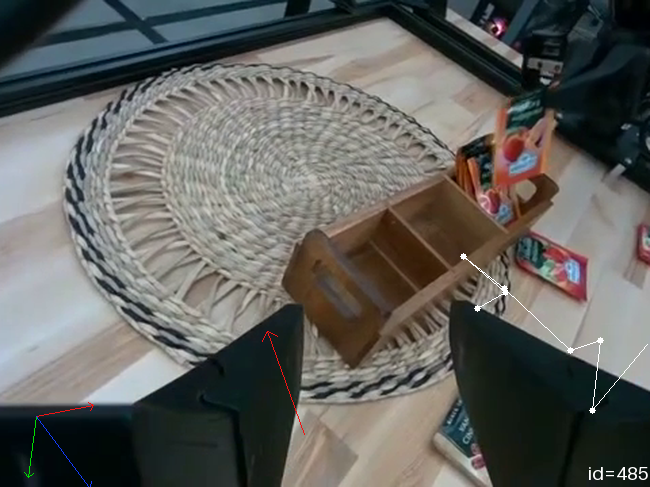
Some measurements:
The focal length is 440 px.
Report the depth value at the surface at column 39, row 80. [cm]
about 35.1 centimeters
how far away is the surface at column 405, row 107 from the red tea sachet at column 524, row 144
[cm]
about 20.8 centimeters
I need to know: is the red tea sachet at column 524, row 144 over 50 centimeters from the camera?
nope
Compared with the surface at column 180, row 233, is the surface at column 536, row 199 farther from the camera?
yep
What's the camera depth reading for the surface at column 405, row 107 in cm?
about 52.3 centimeters
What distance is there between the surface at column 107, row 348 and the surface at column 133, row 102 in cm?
about 22.7 centimeters
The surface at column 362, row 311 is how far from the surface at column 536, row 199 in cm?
about 22.8 centimeters
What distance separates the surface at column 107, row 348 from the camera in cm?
about 25.2 centimeters
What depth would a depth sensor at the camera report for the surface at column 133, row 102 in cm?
about 38.3 centimeters
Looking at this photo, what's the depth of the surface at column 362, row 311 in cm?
about 25.1 centimeters
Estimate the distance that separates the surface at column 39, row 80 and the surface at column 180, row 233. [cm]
about 17.7 centimeters
